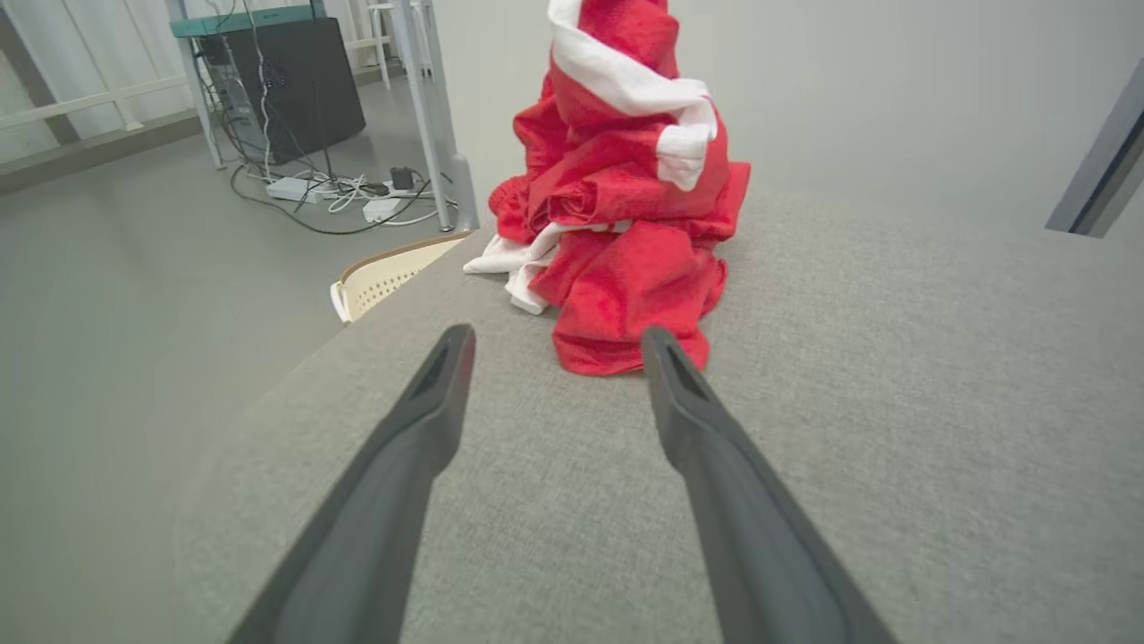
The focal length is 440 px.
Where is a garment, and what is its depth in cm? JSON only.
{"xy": [626, 207], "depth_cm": 20.4}
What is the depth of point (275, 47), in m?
1.399
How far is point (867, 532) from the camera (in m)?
0.155
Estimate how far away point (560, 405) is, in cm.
21.3
